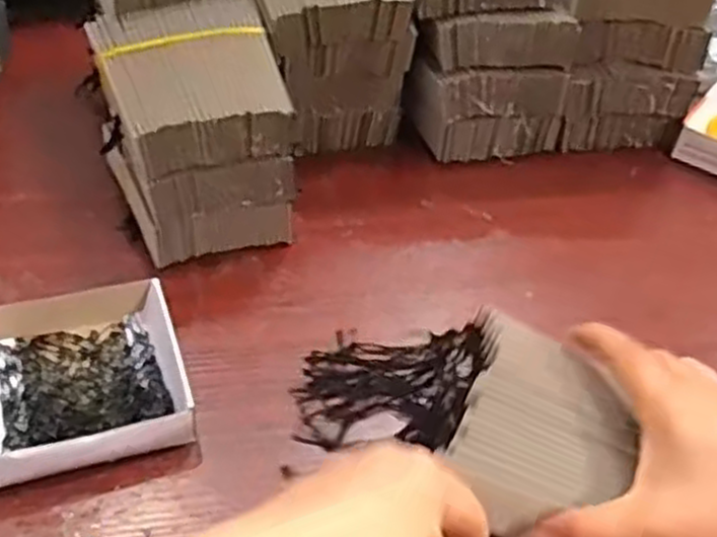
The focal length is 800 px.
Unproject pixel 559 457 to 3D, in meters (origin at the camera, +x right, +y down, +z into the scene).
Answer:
(0.084, 0.081, 0.354)

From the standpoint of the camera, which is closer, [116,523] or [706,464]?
[706,464]

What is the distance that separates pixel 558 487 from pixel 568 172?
0.318 metres

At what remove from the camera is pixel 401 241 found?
53.7 centimetres

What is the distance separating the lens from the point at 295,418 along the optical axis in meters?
0.419

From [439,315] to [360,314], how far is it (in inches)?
1.90

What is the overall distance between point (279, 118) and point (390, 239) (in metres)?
0.125

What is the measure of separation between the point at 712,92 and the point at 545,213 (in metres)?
0.205

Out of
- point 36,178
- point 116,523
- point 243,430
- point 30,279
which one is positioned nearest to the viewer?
point 116,523

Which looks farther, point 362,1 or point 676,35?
point 676,35

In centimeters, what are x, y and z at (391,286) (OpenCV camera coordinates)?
(2.0, 1.1, 50.7)

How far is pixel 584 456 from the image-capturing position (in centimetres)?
35.7

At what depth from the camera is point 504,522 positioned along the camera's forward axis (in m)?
0.341

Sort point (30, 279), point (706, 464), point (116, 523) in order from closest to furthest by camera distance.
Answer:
point (706, 464), point (116, 523), point (30, 279)

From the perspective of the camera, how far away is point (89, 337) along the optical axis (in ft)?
1.456

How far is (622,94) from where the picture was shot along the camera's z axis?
1.967 feet

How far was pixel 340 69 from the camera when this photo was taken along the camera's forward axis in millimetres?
556

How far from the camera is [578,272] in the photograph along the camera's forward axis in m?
0.533

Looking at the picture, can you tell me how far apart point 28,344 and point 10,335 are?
1.1 cm

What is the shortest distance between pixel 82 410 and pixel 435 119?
1.058 ft

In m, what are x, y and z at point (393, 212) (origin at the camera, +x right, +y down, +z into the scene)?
(0.023, -0.039, 0.557)

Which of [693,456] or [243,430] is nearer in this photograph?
[693,456]

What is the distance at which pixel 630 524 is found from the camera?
0.322m
